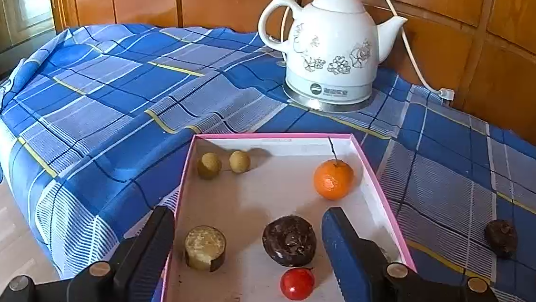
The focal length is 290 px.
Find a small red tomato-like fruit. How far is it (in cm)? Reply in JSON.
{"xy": [297, 284], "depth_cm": 18.9}
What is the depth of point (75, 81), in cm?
53.5
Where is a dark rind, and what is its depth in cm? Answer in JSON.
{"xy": [217, 262], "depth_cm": 21.6}
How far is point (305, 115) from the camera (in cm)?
42.3
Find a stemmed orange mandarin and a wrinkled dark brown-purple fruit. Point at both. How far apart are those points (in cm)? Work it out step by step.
Stemmed orange mandarin: pixel (333, 179), depth ≈ 27.3 cm
Wrinkled dark brown-purple fruit: pixel (289, 240), depth ≈ 21.9 cm
Gap in the image plane ≈ 6.4 cm
Depth gap = 27.3 - 21.9 = 5.4 cm
Straight-line distance = √(gap in the image plane² + depth gap²) = √(6.4² + 5.4²) = 8.4 cm
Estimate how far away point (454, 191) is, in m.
0.29
